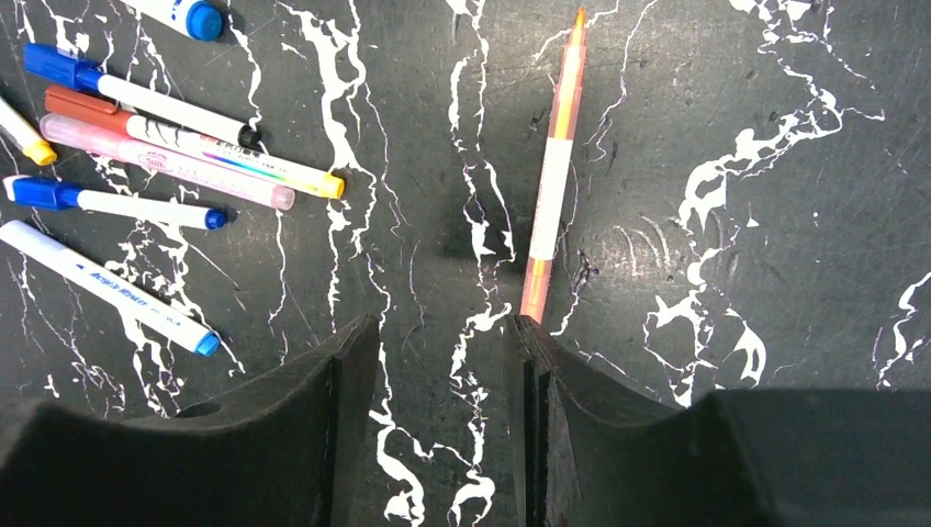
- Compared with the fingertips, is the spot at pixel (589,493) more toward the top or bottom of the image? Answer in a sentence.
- The spot at pixel (589,493) is nearer the bottom of the image than the fingertips.
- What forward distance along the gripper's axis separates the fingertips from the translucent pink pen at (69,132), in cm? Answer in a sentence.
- The approach depth from the fingertips to the translucent pink pen at (69,132) is about 10.4 centimeters.
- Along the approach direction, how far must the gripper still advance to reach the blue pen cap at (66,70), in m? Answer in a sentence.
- Only counting the approach direction, the blue pen cap at (66,70) is forward of the fingertip plane by 0.114 meters.
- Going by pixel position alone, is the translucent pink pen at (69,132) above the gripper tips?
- Yes.
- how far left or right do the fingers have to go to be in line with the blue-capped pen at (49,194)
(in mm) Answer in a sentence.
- The side-to-side move that centers the gripper on the blue-capped pen at (49,194) is 187 millimeters to the left.
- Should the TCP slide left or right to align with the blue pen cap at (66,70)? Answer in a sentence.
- To bring the tool in line with the blue pen cap at (66,70), nudge it left.
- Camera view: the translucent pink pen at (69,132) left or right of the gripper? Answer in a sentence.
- With the gripper as reference, the translucent pink pen at (69,132) sits to the left.
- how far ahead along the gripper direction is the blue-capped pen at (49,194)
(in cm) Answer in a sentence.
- The blue-capped pen at (49,194) lies ahead of the gripper tips, along the gripper axis, by 9.0 centimeters.
